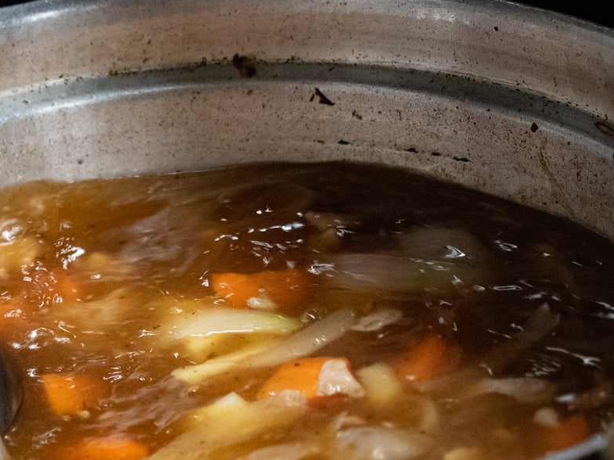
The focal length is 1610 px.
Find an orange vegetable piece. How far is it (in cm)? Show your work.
Pixel: (263, 288)
Endpoints: (211, 288), (309, 288)
Size in the image = 309 − 211 = 98 px
Actual size ≈ 4.4 cm
Depth = focal length × actual size ÷ size in the image = 1610 × 4.4 ÷ 98 = 72.3 cm
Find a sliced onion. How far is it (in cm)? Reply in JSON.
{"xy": [205, 453], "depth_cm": 61.4}
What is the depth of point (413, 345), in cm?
67.0
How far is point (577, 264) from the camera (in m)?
0.71
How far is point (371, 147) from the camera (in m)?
0.80
